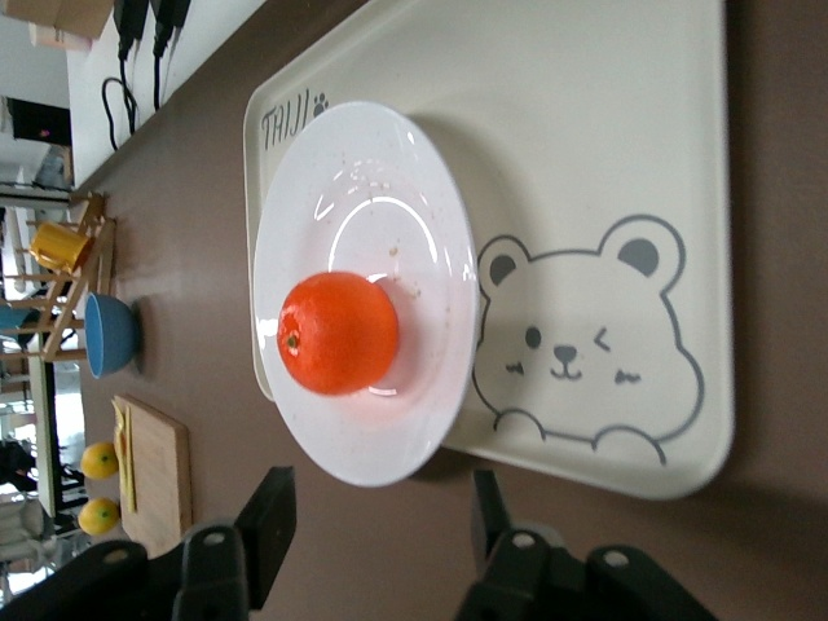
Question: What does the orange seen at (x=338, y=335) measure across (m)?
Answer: About 0.067 m, judging by the image.

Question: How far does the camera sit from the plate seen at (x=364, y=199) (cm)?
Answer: The plate seen at (x=364, y=199) sits about 33.0 cm away.

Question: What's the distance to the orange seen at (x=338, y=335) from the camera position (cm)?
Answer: About 26.1 cm.

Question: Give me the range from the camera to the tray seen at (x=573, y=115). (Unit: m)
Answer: Around 0.223 m.

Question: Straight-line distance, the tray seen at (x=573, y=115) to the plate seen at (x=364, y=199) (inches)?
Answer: roughly 5.9 in

